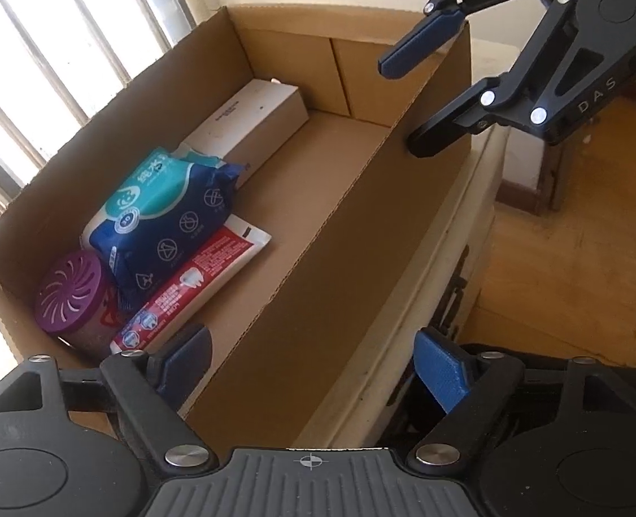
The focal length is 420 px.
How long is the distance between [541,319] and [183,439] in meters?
1.021

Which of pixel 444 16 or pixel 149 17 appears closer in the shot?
pixel 444 16

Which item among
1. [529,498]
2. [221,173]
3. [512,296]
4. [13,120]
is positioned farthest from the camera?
[512,296]

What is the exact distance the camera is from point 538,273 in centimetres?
96.7

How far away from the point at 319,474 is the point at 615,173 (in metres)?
1.396

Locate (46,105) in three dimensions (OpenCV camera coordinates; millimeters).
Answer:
(-486, -270, 593)

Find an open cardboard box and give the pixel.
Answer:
(357, 224)

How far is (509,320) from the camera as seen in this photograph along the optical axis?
930 millimetres

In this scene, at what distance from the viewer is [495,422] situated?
0.236 feet

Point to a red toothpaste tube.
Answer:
(194, 286)

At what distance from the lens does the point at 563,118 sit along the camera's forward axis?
5.46 inches

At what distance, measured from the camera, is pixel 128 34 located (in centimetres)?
66.6

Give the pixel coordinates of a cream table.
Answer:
(459, 224)

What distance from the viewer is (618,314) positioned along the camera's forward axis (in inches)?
33.34

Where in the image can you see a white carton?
(250, 116)

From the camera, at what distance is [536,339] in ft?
2.903

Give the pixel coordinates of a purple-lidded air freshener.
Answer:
(72, 300)

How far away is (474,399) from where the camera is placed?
0.080 meters

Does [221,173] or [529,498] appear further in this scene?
[221,173]

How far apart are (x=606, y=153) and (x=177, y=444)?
1460mm

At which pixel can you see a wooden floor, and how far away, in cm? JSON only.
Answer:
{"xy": [589, 269], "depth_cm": 93.2}

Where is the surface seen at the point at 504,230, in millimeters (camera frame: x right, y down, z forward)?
(508, -72, 1055)
